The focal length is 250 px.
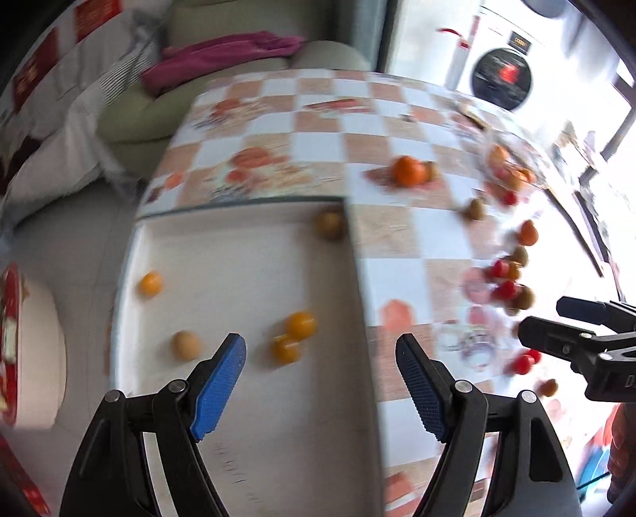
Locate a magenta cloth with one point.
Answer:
(223, 56)

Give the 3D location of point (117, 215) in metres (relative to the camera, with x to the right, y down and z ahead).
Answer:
(-1.034, -0.285, 0.903)

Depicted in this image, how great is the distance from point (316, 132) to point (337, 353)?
0.277m

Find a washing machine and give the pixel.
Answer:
(503, 78)

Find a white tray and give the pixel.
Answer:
[239, 247]

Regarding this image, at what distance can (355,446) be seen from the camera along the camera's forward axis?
6.11 inches

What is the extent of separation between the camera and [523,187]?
9.45 inches

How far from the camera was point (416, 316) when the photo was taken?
20.4 centimetres

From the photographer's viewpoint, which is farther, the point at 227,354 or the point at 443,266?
the point at 443,266

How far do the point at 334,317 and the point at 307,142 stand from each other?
22.3 centimetres

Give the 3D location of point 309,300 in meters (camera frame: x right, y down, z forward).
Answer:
(-0.009, 0.024, 0.202)

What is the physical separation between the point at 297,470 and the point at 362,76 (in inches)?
23.35

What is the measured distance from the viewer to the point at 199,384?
7.2cm

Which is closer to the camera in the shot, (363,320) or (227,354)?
(227,354)

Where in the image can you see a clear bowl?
[509, 164]

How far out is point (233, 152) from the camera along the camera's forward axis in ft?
0.902

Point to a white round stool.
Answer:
(36, 358)

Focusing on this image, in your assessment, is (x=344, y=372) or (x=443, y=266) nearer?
(x=344, y=372)

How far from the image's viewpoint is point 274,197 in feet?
0.676

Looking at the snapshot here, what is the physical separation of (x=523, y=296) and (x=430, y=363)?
0.207m

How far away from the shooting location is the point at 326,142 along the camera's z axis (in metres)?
0.287

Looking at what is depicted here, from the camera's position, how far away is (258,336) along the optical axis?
187 millimetres
